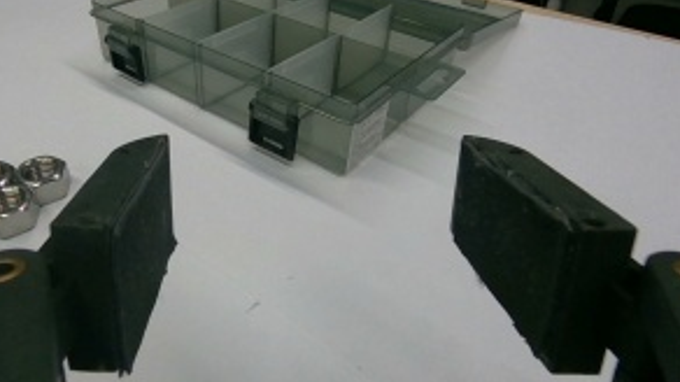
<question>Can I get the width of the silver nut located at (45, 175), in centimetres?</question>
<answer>1.9 cm.</answer>
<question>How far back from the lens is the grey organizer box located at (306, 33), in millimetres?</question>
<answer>299 mm.</answer>
